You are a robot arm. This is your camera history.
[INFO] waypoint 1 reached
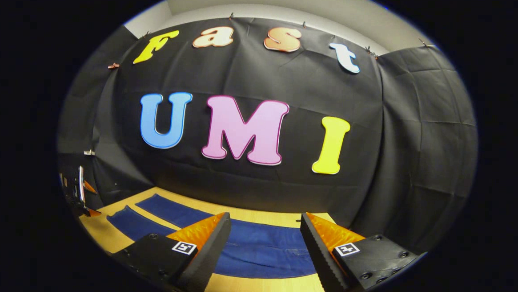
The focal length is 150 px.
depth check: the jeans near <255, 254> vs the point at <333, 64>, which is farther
the point at <333, 64>
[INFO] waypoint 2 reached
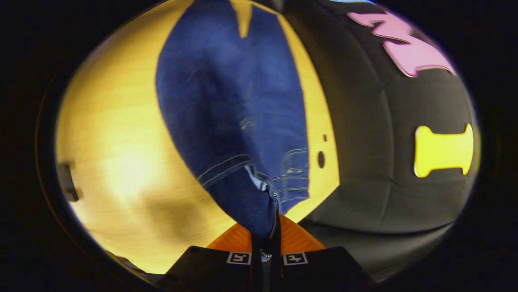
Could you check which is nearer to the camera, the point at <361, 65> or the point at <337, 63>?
the point at <361, 65>
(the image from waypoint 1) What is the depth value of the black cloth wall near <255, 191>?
67.2 cm
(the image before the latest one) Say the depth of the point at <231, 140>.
62.0 cm
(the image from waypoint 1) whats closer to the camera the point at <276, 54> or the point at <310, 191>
the point at <276, 54>
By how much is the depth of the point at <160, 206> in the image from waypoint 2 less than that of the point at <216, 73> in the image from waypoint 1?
44.0 cm
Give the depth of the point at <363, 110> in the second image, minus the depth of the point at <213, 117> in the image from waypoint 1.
-28.1 cm
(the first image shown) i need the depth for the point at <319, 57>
57.0 cm
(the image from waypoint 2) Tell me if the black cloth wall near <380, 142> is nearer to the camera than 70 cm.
yes
